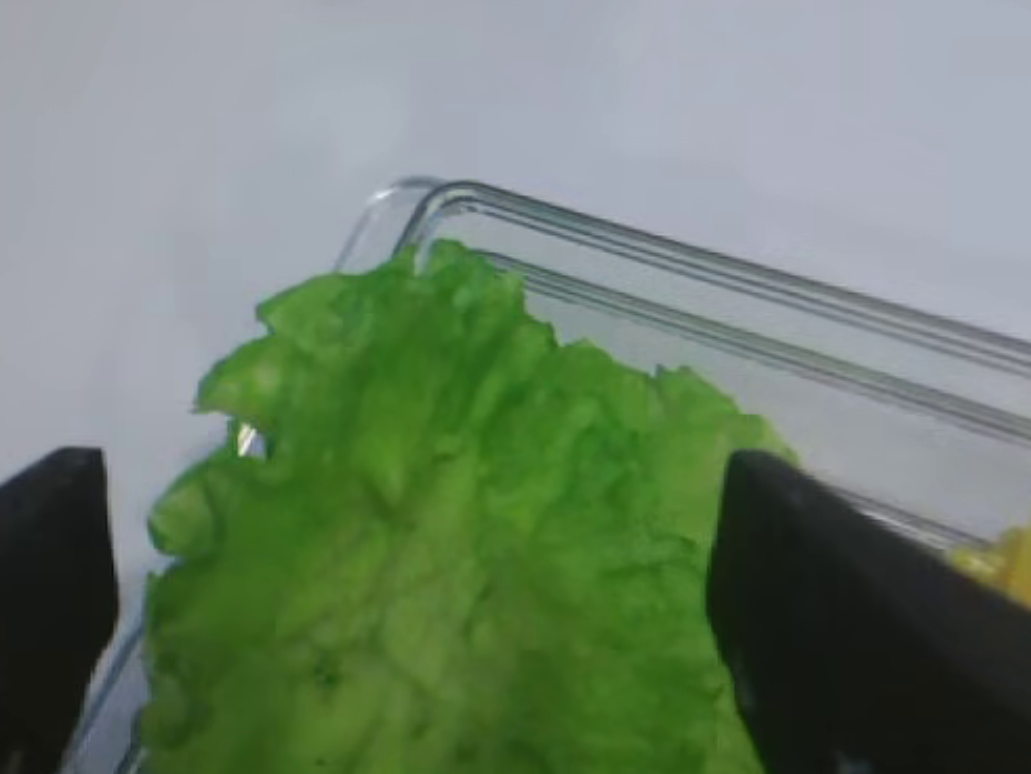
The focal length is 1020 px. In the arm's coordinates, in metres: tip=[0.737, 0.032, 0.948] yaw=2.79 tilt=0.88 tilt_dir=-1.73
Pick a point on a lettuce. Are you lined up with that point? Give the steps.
Lettuce: pixel (432, 632)
Where the gripper would land, going straight down: (478, 610)
Gap right in the picture ≈ -0.007 m
Gap up in the picture ≈ -0.004 m
Picture right, in the arm's axes = (cos(yaw), sin(yaw)) = (cos(2.79), sin(2.79)) = (-0.939, 0.344)
Picture up, in the arm's axes = (-sin(yaw), cos(yaw)) = (-0.344, -0.939)
Move = gap right × picture right + gap up × picture up = -0.007 × (-0.939, 0.344) + (-0.004) × (-0.344, -0.939) = (0.008, 0.001) m
New position = tip + move = (0.737, 0.032) + (0.008, 0.001) = (0.745, 0.033) m
Length of the move = √(0.008² + 0.001²) = 0.008 m
Lined up (within 0.02 m)? 0.008 < 0.02, so yes
